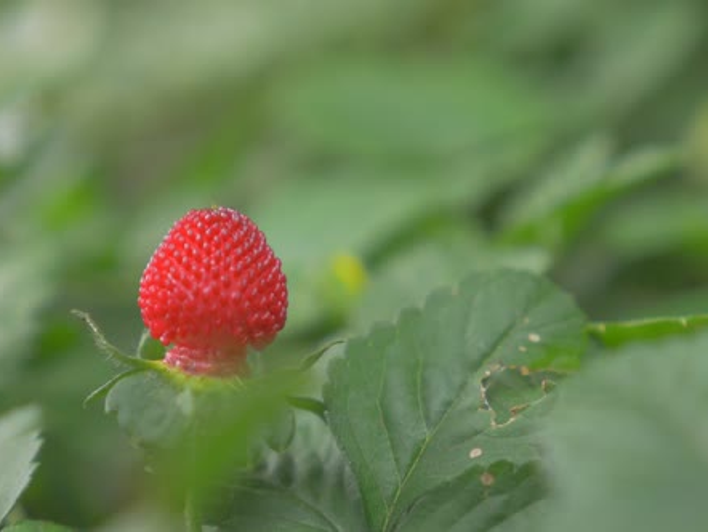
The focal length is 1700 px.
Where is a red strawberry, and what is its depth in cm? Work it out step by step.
Pixel: (213, 292)
Edge pixels: (205, 374), (221, 207)
Apparent span = sqrt((221 - 205)^2 + (374 - 207)^2) = 168 px
Actual span: about 1.4 cm
Depth = focal length * actual span / apparent span = 1700 * 1.4 / 168 = 14.2 cm
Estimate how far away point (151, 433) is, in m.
0.129
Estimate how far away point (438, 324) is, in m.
0.140
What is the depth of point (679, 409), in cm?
11.5
